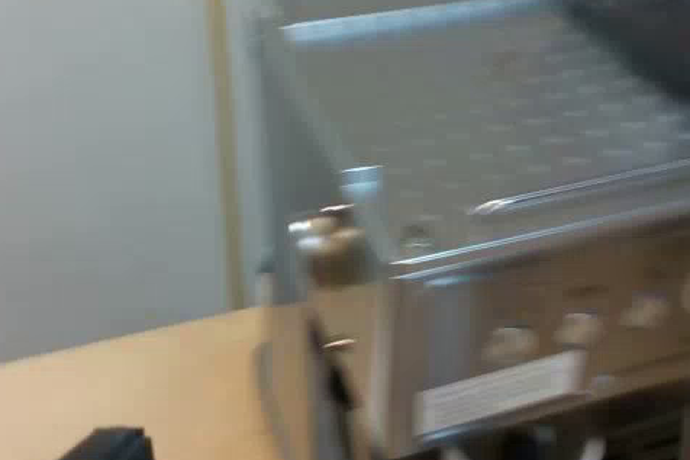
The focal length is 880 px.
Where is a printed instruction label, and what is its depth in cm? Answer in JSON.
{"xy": [513, 388], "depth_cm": 35.7}
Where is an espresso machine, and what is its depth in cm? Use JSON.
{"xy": [555, 167], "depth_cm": 35.0}
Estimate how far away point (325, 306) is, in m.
0.401
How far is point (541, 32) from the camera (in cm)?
45.4
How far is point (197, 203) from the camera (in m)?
1.063
